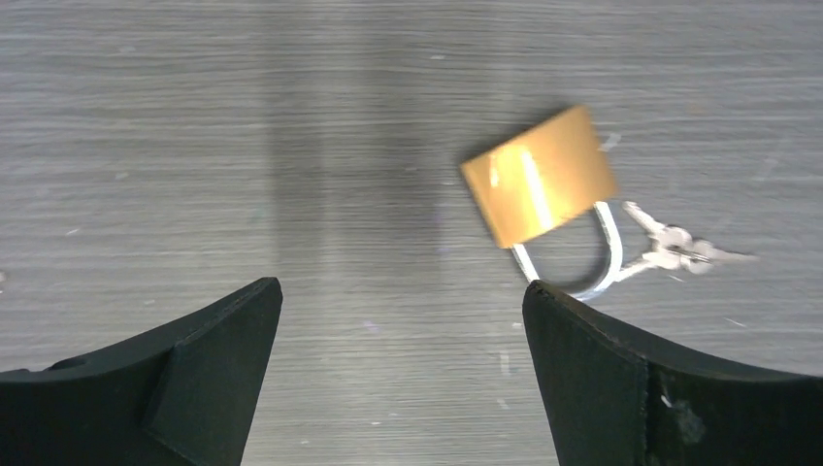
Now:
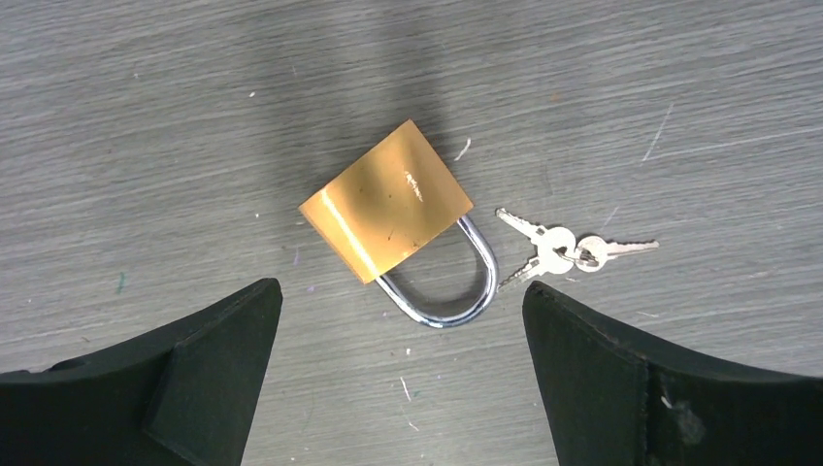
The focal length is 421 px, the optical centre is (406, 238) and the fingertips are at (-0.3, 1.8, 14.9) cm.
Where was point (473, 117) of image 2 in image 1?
[623, 116]
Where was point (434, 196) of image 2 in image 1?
[587, 176]
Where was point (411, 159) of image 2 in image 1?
[575, 139]
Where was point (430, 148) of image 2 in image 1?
[591, 133]
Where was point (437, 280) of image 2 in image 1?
[559, 259]
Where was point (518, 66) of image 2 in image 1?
[671, 79]
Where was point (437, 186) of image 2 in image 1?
[592, 168]
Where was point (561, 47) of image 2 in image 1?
[709, 69]
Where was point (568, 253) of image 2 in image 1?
[679, 253]
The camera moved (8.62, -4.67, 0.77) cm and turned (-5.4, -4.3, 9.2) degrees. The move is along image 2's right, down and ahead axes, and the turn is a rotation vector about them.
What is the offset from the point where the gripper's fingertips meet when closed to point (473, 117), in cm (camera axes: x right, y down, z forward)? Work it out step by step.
Match in image 1: (623, 116)
Lens distortion: small
Corrected for the turn = (623, 116) rotated by (5.4, 4.3, -9.2) degrees = (646, 26)
Parallax in x = 646 - 473 = 173 px
Pixels from centre = 646 - 406 = 240 px
Depth = (focal length · move right - pixels from centre · move ahead) / parallax = (421 · 8.62 - 240 · 0.77) / 173 = (3629.02 - 184.8) / 173 = 3444.22 / 173 = 19.9 cm
Right of the camera = (x - centre x) · depth / focal length = (473 - 406) · 19.9 / 421 = 3.2 cm
Down from the camera = (y - centre y) · depth / focal length = (117 - 238) · 19.9 / 421 = -5.7 cm
From the fingertips = (right, down, depth) - fingertips = (3.2, -5.7, 19.9) - (-0.3, 1.8, 14.9) = (3.5, -7.5, 5.0) cm
Would the fingertips close on that exact spot? no
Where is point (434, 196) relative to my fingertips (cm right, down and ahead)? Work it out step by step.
Match in image 1: (587, 176)
Lens distortion: small
Corrected for the turn = (587, 176) rotated by (5.4, 4.3, -9.2) degrees = (614, 99)
Parallax in x = 614 - 434 = 180 px
Pixels from centre = 614 - 406 = 208 px
Depth = (focal length · move right - pixels from centre · move ahead) / parallax = (421 · 8.62 - 208 · 0.77) / 180 = (3629.02 - 160.16) / 180 = 3468.86 / 180 = 19.3 cm
Right of the camera = (x - centre x) · depth / focal length = (434 - 406) · 19.3 / 421 = 1.3 cm
Down from the camera = (y - centre y) · depth / focal length = (196 - 238) · 19.3 / 421 = -1.9 cm
From the fingertips = (right, down, depth) - fingertips = (1.3, -1.9, 19.3) - (-0.3, 1.8, 14.9) = (1.6, -3.7, 4.4) cm
Would the fingertips close on that exact spot? no
